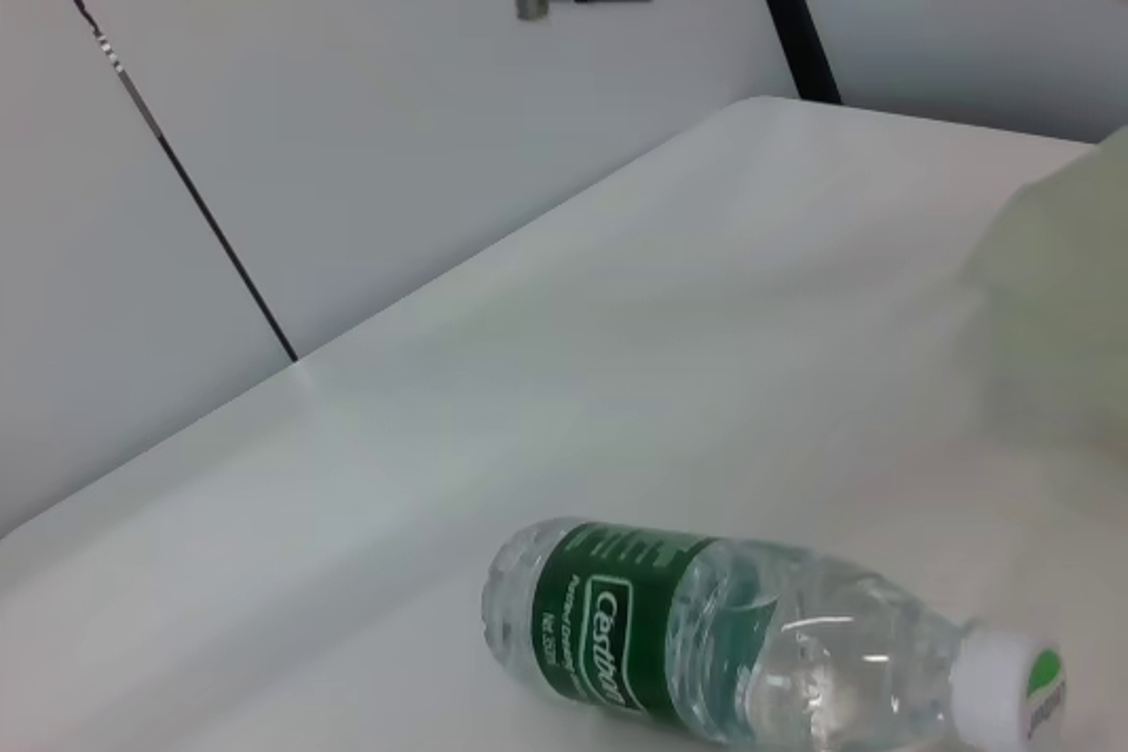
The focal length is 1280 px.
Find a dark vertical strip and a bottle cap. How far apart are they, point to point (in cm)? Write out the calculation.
Dark vertical strip: pixel (136, 94), depth ≈ 76.2 cm
Bottle cap: pixel (1008, 683), depth ≈ 31.7 cm
Offset across the image ≈ 40.7 cm
Depth offset = 76.2 − 31.7 = 44.5 cm
Distance = √(offset across the image² + depth offset²) = √(40.7² + 44.5²) = 60.3 cm
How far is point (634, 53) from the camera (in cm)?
85.1
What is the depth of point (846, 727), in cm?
34.5
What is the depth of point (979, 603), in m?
0.40
